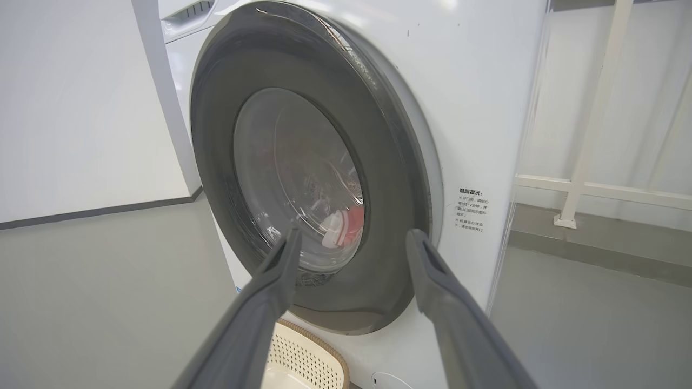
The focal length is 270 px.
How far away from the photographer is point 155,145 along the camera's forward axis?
4.627ft

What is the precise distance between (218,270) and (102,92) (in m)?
1.175

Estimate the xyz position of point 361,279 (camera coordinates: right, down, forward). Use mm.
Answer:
(20, 109, 338)

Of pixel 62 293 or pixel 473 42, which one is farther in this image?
pixel 62 293

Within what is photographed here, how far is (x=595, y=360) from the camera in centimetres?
54.1

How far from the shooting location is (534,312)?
0.668 m

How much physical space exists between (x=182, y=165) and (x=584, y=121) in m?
1.811

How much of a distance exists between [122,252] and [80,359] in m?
0.565

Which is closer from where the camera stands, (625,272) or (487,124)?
(487,124)

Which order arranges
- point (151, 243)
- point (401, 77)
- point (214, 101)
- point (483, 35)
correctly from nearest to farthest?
point (483, 35) → point (401, 77) → point (214, 101) → point (151, 243)

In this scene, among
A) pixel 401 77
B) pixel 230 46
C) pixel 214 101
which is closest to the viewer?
pixel 401 77

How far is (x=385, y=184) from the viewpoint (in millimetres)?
265

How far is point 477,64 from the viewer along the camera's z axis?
21.8 cm

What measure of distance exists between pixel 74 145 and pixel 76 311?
105.2 cm

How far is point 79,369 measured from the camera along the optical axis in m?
0.603

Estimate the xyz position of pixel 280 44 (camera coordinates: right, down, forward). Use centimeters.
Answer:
(-7.1, -16.1, 27.8)

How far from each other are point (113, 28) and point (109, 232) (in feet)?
3.206

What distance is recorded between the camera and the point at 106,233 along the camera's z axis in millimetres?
1260

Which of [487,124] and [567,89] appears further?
[567,89]

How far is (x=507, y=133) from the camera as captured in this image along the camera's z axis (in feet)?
0.733

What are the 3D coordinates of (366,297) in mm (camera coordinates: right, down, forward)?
(25, 131, 336)

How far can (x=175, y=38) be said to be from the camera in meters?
0.439

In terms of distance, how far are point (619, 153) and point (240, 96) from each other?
3.436ft
